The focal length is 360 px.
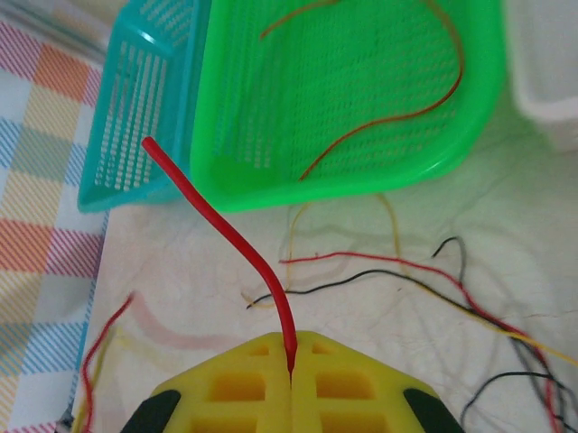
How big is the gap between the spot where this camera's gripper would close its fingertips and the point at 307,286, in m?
0.253

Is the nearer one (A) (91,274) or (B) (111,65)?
(B) (111,65)

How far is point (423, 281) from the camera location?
27.2 centimetres

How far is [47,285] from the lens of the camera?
65.0 cm

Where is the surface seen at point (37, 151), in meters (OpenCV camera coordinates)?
(-0.463, -0.125, 0.658)

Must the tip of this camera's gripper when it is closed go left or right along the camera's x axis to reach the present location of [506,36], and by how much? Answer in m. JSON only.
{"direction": "right", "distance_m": 0.114}

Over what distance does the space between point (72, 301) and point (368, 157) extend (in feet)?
2.103

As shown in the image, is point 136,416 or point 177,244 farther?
point 177,244

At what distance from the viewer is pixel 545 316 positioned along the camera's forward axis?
8.63 inches

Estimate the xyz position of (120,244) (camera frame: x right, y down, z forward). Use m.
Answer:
(-0.293, 0.047, 0.630)

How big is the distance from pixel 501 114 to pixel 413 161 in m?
0.118

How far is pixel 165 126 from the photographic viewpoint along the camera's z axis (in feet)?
1.956

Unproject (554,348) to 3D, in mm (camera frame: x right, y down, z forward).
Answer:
(163, 79, 213)

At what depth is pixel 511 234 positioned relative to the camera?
0.240m

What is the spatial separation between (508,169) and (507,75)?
0.085 m

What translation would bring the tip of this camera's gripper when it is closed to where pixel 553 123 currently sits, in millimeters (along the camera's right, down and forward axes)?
(129, -81, 78)

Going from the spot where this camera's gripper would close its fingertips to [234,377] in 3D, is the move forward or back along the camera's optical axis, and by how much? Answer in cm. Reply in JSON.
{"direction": "back", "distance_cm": 2.1}

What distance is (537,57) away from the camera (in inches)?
9.75

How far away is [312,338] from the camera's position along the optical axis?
0.085 meters

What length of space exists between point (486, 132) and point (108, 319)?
0.605 metres

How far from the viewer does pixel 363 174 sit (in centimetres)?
21.5

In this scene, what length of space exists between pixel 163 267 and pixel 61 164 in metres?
0.357

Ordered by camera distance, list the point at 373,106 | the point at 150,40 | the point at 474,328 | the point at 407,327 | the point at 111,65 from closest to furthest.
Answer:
the point at 474,328
the point at 407,327
the point at 373,106
the point at 111,65
the point at 150,40

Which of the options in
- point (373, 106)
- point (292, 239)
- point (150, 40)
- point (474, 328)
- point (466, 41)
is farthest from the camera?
point (150, 40)

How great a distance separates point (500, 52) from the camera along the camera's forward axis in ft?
0.585

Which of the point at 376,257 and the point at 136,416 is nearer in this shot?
the point at 136,416

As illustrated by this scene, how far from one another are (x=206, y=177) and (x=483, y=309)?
0.820 ft
